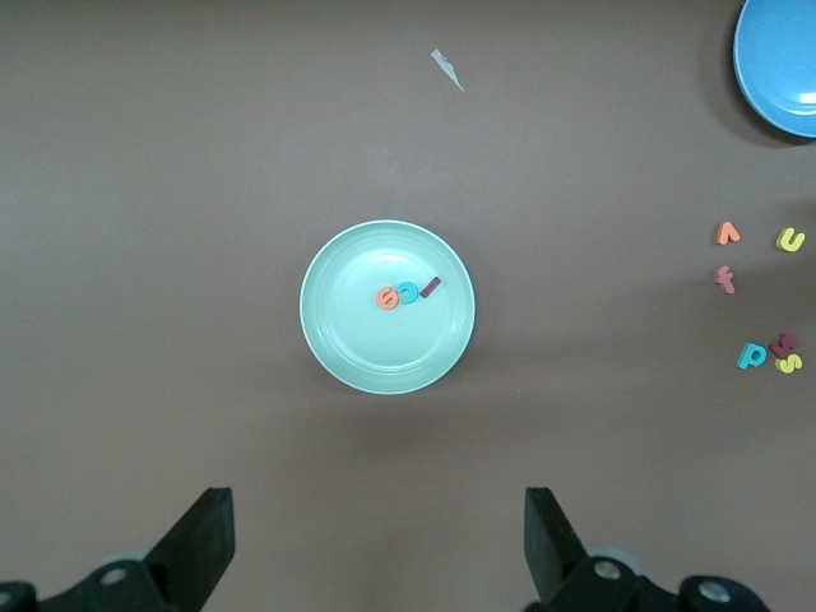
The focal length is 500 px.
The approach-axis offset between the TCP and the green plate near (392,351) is 0.414 m.
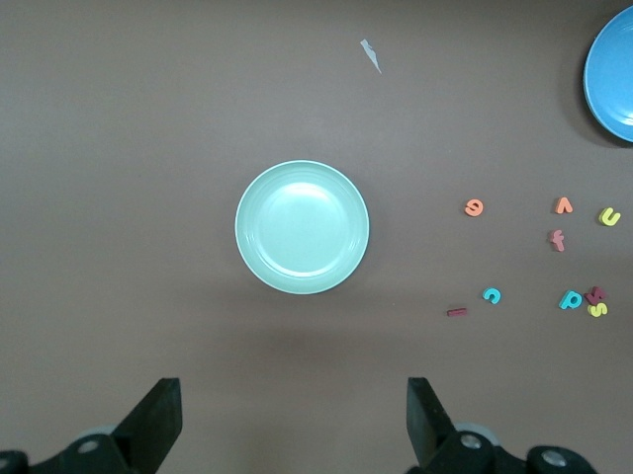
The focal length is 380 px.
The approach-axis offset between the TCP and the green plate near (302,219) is 0.422 m.
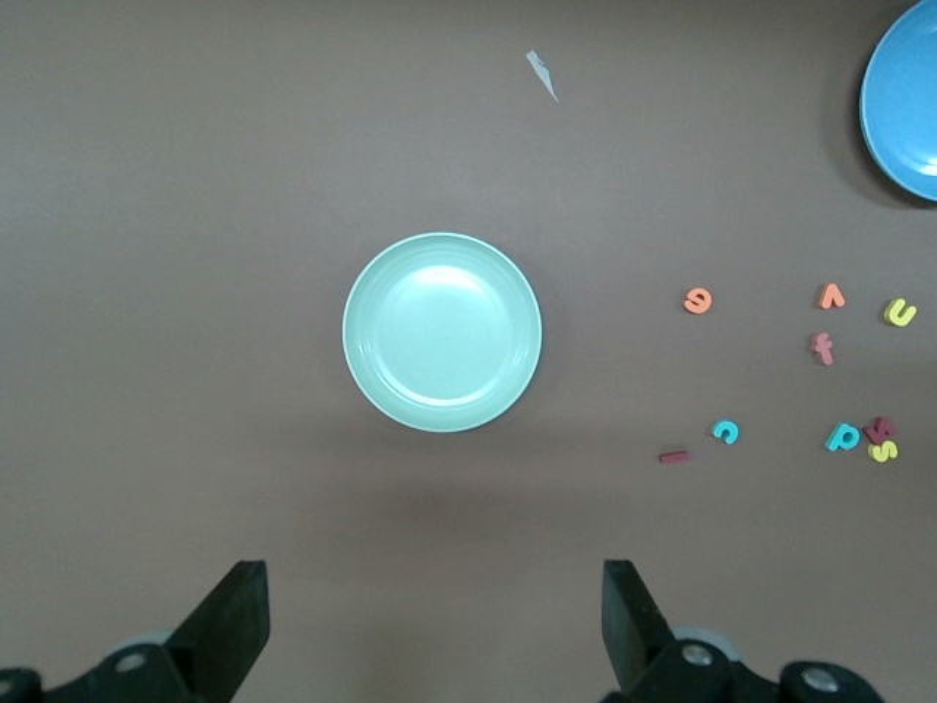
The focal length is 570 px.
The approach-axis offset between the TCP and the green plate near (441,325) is 0.420 m.
